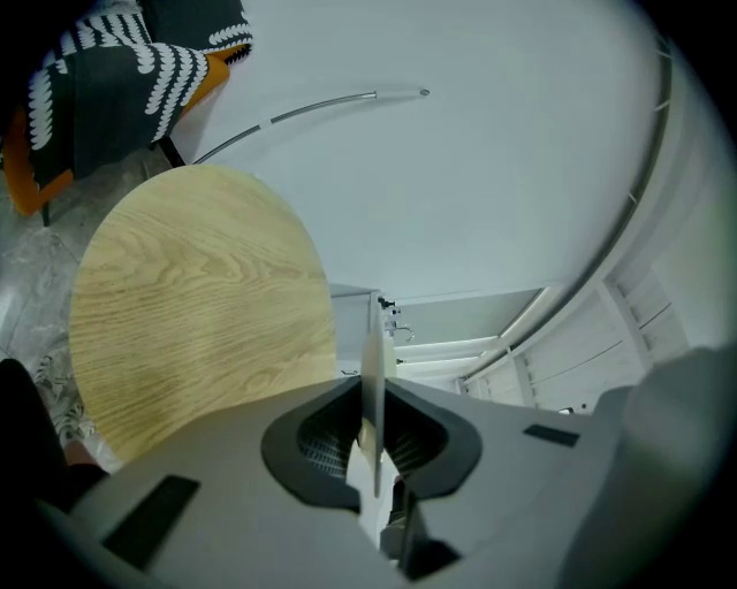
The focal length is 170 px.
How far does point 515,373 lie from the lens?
201.0cm

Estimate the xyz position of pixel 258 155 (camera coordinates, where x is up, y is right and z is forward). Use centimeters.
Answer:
(54.4, -42.3, 50.3)

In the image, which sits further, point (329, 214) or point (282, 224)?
point (329, 214)

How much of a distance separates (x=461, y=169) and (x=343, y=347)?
3.433 feet

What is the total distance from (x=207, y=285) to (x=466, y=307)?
1864 millimetres

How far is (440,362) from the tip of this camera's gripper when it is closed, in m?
3.573

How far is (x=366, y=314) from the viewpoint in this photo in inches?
42.45

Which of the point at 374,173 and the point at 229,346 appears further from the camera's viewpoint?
the point at 374,173

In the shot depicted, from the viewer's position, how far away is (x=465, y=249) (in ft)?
2.823

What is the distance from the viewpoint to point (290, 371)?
1.024 ft

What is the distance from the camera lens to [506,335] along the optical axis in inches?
85.79

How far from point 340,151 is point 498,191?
0.680 meters

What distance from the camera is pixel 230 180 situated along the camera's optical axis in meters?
0.204

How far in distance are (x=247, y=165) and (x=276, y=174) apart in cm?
14.0

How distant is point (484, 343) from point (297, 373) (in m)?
2.862

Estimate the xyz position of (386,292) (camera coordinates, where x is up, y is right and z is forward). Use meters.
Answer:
(0.014, 0.130, 1.179)

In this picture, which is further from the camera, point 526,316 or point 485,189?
point 526,316

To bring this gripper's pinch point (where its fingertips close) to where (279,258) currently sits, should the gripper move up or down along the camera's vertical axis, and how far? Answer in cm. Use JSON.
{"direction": "up", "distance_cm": 12.8}

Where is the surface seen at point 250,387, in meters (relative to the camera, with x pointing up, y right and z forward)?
(-0.135, -0.170, 0.208)

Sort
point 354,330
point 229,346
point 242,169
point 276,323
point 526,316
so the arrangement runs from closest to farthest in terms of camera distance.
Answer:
1. point 229,346
2. point 276,323
3. point 242,169
4. point 354,330
5. point 526,316

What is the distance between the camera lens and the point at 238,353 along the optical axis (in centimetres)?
20.4

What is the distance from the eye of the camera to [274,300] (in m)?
0.301

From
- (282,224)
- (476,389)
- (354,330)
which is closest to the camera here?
(282,224)

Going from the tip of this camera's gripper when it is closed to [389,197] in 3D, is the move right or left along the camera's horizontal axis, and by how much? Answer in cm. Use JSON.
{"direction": "right", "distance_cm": 8.6}

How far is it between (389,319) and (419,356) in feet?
4.616

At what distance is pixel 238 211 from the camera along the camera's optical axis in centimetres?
22.7

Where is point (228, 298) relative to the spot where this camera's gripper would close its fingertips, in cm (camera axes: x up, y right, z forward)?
(4.8, -19.8, 9.2)
